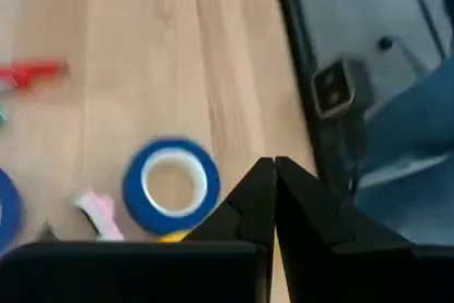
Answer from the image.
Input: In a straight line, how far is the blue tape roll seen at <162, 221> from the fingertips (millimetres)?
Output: 142
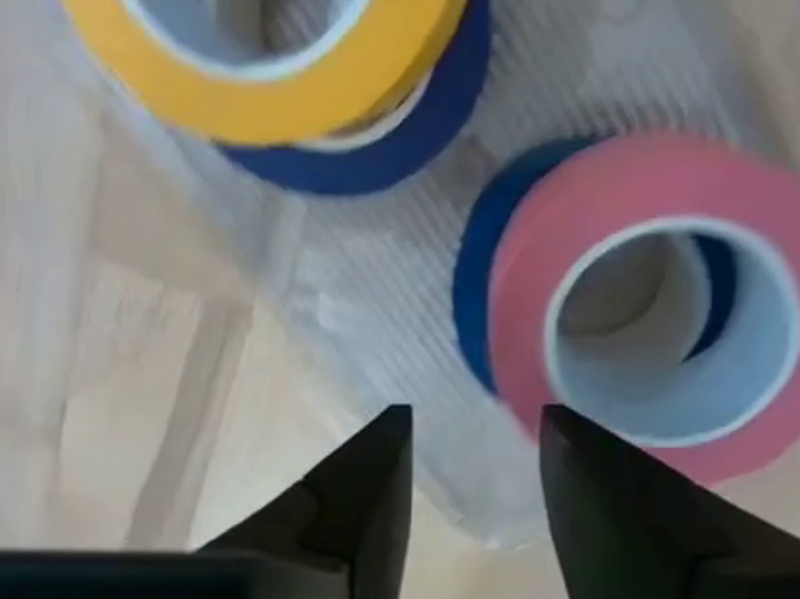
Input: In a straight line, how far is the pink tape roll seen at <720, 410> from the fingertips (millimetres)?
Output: 49
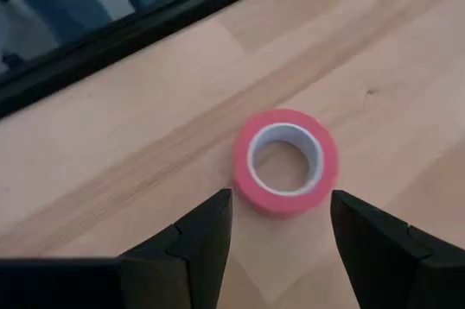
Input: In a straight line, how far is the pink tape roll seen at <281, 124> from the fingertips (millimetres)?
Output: 59
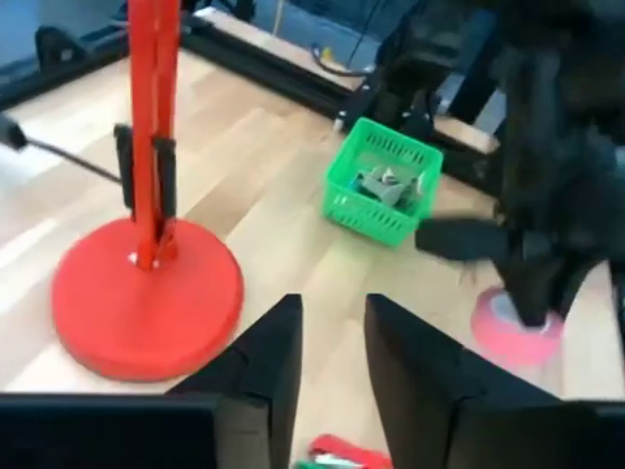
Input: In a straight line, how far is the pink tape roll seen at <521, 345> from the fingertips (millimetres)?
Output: 305
